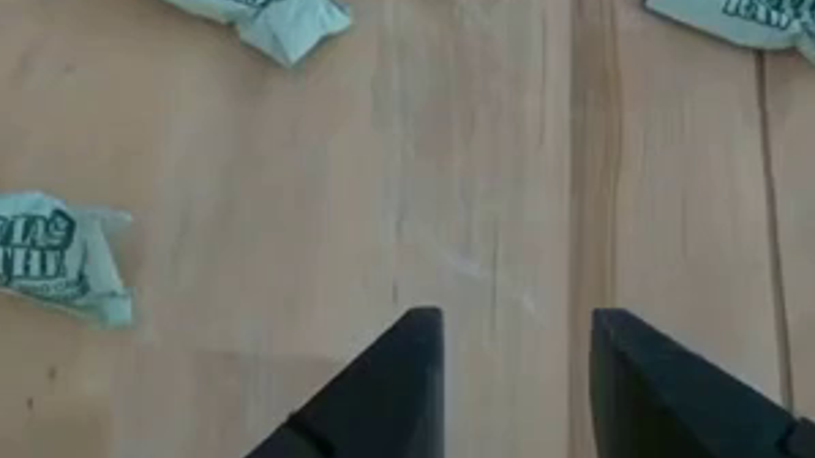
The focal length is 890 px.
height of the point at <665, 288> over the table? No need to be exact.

Its height is 0 inches.

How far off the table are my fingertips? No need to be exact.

The tips are 3 inches up.

